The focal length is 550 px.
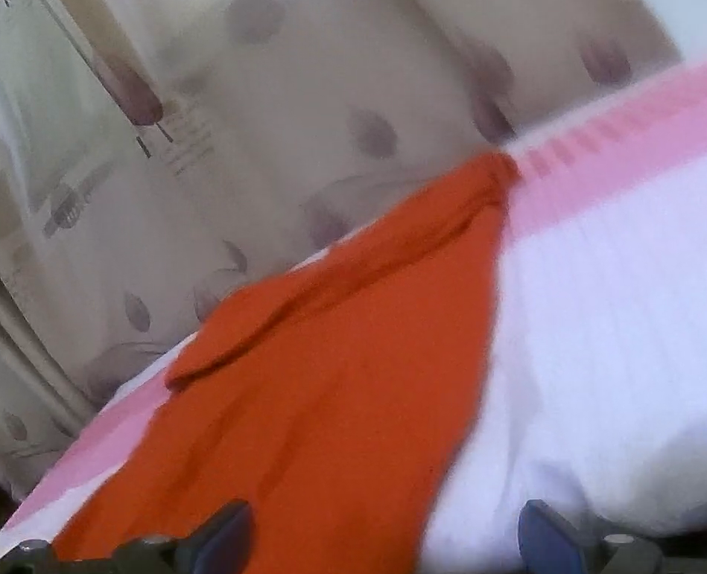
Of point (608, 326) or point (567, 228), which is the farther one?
point (567, 228)

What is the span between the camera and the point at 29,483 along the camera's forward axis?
1.10 m

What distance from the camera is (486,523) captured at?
0.15m

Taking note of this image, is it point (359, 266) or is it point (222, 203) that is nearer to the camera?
point (359, 266)

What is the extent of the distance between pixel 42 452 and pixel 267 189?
87.6 cm

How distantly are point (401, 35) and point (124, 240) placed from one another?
0.54m

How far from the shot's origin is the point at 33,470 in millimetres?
1126

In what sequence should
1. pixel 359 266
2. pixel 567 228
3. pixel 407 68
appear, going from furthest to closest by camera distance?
pixel 407 68, pixel 359 266, pixel 567 228

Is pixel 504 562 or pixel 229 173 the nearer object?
pixel 504 562

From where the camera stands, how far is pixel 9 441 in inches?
43.97

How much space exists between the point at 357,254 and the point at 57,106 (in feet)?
2.09

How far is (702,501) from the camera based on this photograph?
0.371ft

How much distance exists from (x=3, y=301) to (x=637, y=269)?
3.345 feet

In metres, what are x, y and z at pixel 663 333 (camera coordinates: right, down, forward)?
(0.110, 0.013, 0.176)

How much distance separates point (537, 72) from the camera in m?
0.62

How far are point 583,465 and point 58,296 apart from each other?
970mm

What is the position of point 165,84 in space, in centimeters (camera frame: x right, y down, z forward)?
(-27.1, -30.0, 73.5)

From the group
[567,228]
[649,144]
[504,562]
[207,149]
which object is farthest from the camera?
[207,149]

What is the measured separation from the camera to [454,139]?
27.61 inches

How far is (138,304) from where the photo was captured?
3.011ft

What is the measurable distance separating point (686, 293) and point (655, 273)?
0.03 m

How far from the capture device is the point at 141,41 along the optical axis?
71.7 cm

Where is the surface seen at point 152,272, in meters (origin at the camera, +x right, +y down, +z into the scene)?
(-0.334, -0.032, 0.886)
